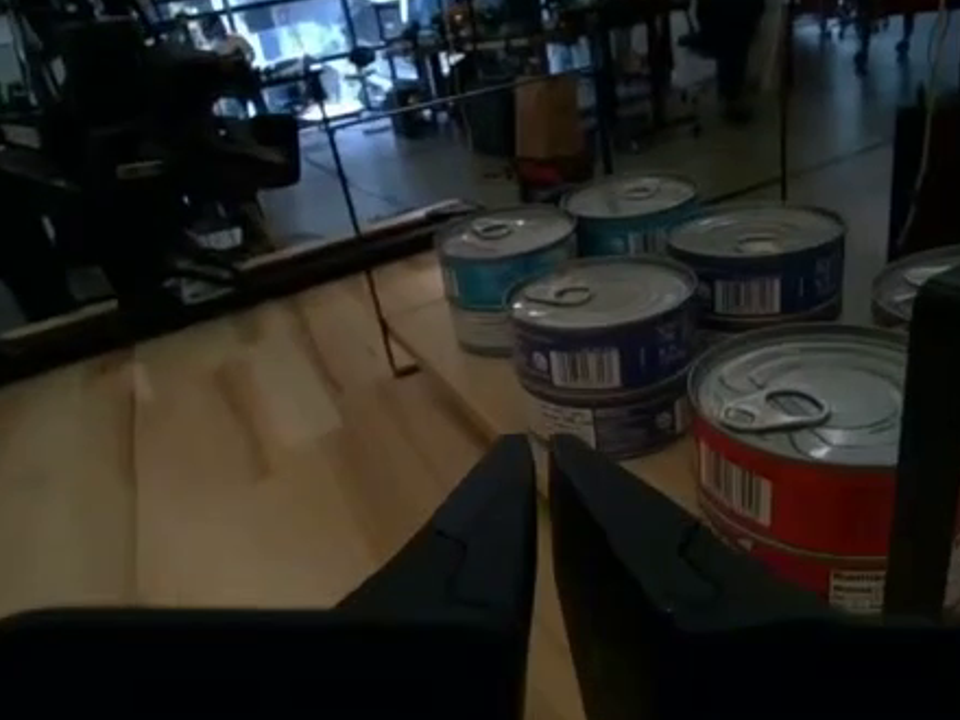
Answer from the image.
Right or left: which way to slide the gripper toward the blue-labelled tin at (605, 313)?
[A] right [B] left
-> A
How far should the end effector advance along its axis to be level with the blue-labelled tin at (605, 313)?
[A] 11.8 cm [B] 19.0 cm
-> B
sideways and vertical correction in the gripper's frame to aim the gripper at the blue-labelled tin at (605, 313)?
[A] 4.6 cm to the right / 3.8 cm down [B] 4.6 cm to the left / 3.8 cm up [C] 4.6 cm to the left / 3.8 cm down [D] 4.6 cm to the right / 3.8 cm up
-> A
